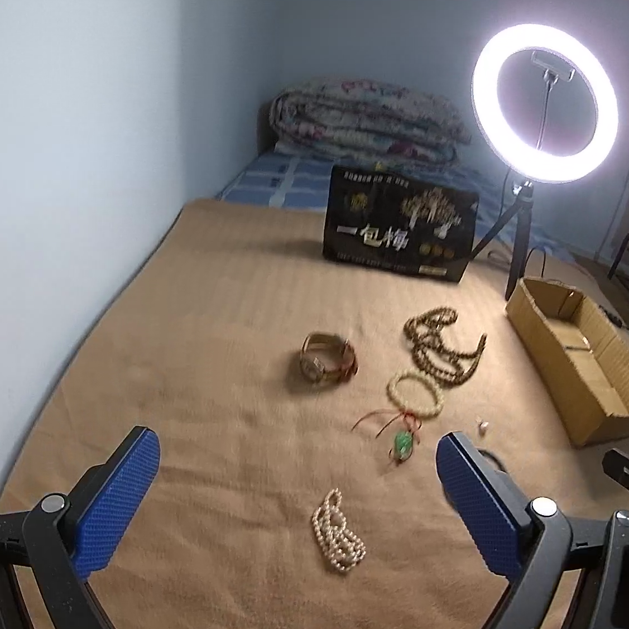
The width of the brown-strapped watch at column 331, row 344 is 2 inches.
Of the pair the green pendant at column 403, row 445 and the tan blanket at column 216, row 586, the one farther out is the green pendant.
